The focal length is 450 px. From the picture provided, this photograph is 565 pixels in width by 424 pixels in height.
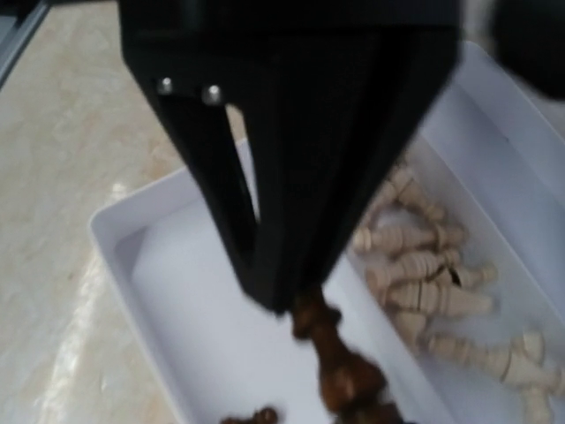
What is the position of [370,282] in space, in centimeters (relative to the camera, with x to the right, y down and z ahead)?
(4.7, 3.6, 22.6)

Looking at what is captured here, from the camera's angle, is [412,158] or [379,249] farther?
[412,158]

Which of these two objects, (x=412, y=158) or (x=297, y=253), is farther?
(x=412, y=158)

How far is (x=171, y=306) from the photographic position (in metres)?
0.231

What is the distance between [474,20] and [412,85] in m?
0.312

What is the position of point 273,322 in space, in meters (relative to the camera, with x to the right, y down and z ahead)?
(-0.003, 0.057, 0.230)

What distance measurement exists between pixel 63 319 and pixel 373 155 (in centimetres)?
20.0

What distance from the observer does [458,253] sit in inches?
9.56

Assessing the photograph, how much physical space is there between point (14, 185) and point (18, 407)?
0.133 meters

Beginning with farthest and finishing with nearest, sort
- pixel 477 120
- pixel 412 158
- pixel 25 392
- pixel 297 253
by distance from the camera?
pixel 477 120 > pixel 412 158 > pixel 25 392 > pixel 297 253

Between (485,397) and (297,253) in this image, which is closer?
(297,253)

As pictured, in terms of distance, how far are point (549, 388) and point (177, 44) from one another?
0.768ft

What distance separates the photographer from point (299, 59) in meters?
0.067

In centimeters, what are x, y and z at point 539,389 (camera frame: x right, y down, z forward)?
(13.6, 9.2, 20.5)

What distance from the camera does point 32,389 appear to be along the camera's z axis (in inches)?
8.27

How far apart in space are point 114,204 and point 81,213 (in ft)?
0.166

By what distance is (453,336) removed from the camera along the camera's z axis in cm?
22.6

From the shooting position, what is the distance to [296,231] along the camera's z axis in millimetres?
98

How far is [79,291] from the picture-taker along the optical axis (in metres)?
0.233

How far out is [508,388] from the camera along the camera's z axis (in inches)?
8.64

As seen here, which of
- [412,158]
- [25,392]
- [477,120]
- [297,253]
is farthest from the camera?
[477,120]

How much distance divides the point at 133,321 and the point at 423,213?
0.546 ft

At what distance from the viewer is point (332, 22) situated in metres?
0.068
